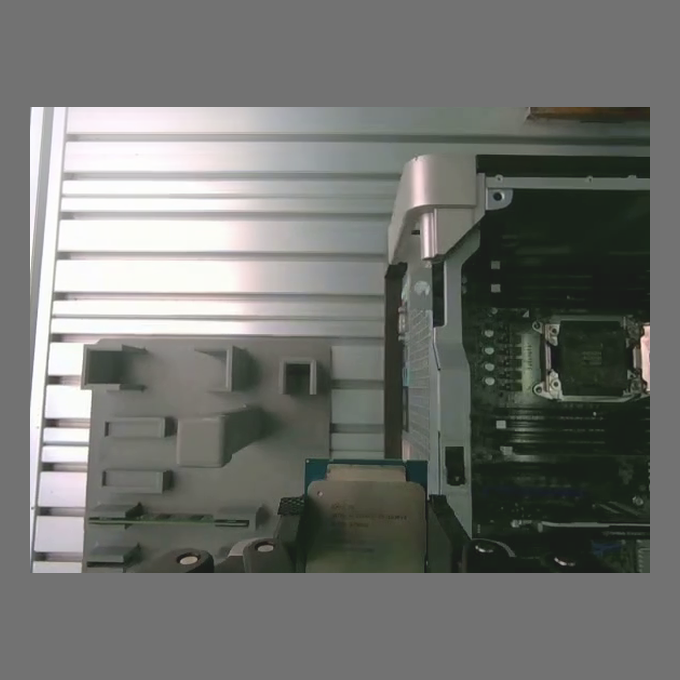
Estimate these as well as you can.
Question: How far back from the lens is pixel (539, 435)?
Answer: 14.4 inches

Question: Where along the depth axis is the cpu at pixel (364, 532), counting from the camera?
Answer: 5.9 inches

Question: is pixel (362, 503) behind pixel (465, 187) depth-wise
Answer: no

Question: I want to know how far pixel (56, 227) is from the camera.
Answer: 16.3 inches

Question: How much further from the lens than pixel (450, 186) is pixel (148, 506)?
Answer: 5.7 inches

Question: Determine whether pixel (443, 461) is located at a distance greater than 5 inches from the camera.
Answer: yes

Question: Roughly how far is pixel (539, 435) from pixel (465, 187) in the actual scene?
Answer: 9.2 inches

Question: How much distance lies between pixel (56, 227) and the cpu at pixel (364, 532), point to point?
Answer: 16.8 inches

